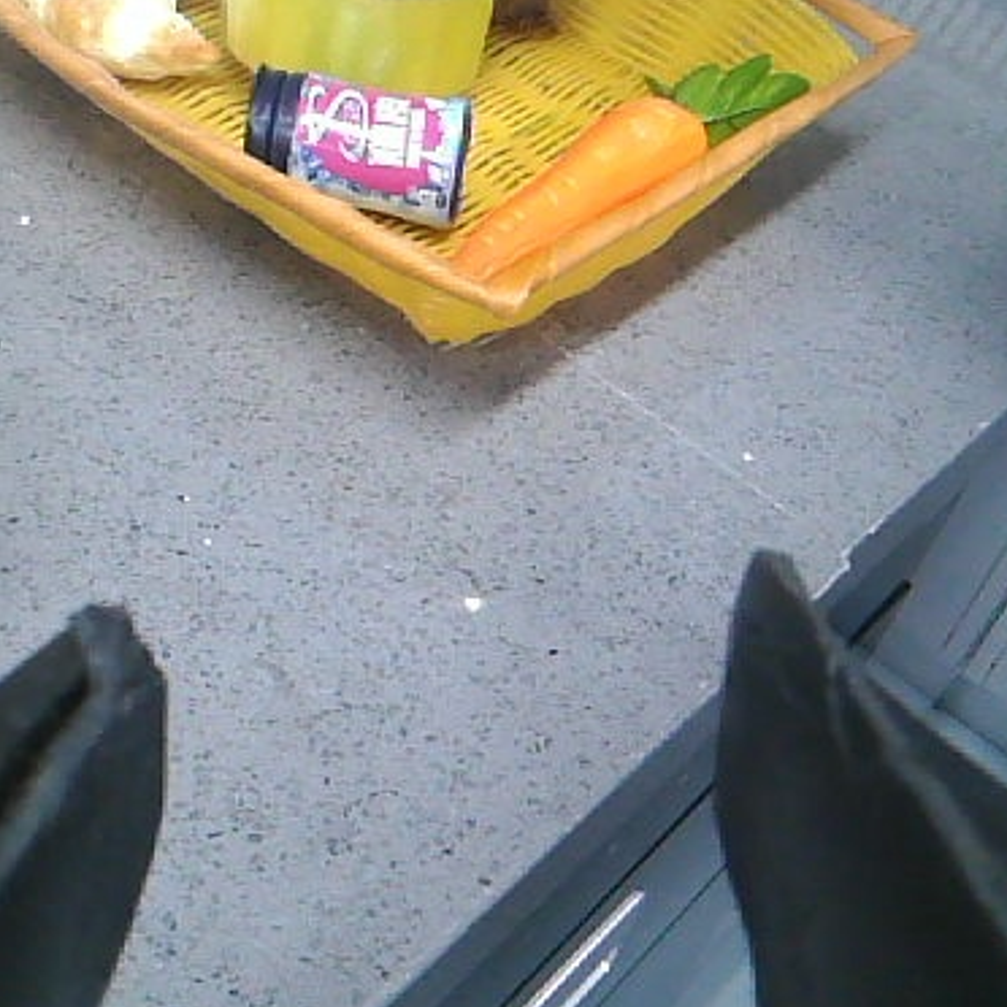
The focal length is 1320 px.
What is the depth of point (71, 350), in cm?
44.1
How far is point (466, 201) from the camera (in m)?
0.522
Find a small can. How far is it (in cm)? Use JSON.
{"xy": [372, 147], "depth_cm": 47.0}
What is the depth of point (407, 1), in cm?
50.5
